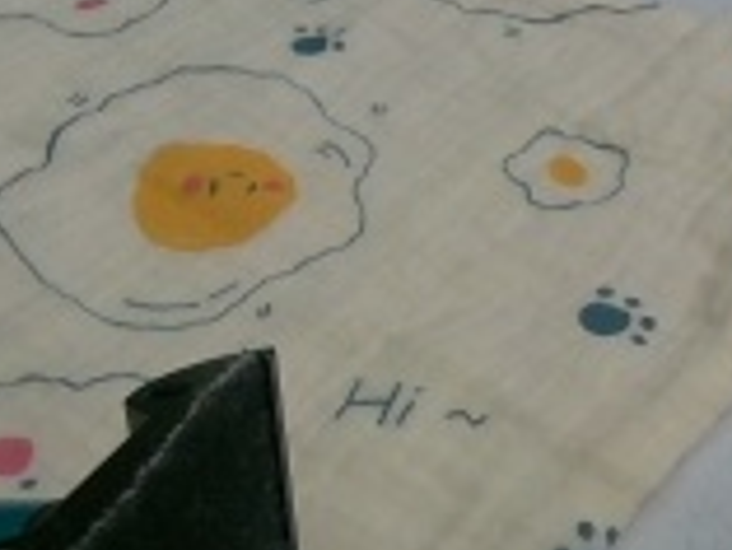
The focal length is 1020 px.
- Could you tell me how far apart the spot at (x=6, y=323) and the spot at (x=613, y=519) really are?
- 12.0cm
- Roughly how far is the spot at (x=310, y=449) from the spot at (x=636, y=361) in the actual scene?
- 6.3cm
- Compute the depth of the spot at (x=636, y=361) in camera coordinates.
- 19.0cm
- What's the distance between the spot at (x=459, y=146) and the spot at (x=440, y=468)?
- 9.3cm
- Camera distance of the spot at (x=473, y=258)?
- 21.4cm
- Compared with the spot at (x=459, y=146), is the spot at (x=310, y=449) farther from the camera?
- no
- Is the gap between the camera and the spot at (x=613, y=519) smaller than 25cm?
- yes
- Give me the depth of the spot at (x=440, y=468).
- 17.5cm
